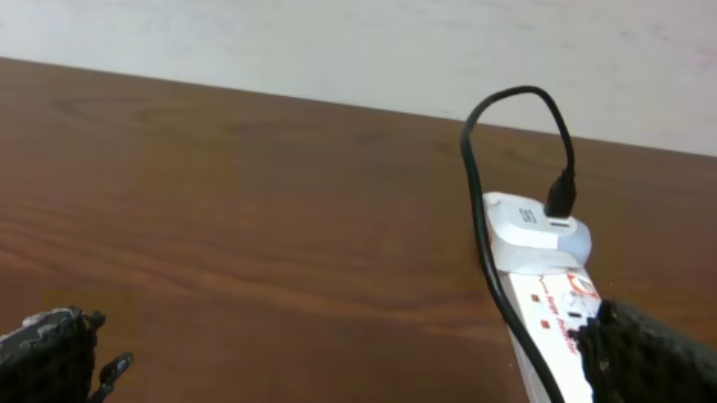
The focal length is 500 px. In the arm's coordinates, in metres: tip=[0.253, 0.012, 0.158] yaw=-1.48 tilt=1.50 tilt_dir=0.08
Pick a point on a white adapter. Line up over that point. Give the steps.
White adapter: at (539, 244)
Where the gripper would land: below the picture
Gap right in the picture ≈ 0.150 m
Gap up in the picture ≈ 0.202 m
Picture right, in the arm's axes = (cos(yaw), sin(yaw)) = (cos(-1.48), sin(-1.48)) = (0.091, -0.996)
Picture up, in the arm's axes = (-sin(yaw), cos(yaw)) = (0.996, 0.091)
Move = gap right × picture right + gap up × picture up = 0.150 × (0.091, -0.996) + 0.202 × (0.996, 0.091) = (0.215, -0.131) m
New position = tip + move = (0.253, 0.012) + (0.215, -0.131) = (0.468, -0.119) m
Distance to move = √(0.215² + (-0.131)²) = 0.252 m
Lined up before moving (within 0.02 m)? 0.252 ≥ 0.02, so no
